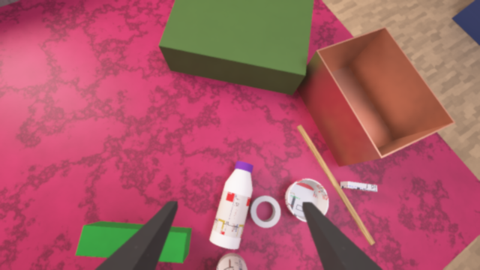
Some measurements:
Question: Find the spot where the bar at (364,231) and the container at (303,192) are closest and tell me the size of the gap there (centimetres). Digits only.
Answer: 3

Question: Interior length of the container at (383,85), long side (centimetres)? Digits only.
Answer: 18

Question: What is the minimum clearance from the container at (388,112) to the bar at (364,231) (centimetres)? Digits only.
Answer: 2

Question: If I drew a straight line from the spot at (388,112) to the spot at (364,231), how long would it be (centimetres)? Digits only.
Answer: 22

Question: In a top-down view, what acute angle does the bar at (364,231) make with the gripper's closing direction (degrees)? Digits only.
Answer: 62

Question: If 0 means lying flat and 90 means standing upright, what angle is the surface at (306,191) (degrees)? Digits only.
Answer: 0

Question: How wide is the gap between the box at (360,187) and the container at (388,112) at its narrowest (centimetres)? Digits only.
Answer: 3

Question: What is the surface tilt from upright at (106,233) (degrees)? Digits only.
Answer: 90

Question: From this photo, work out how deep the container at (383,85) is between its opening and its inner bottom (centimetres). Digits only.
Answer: 10

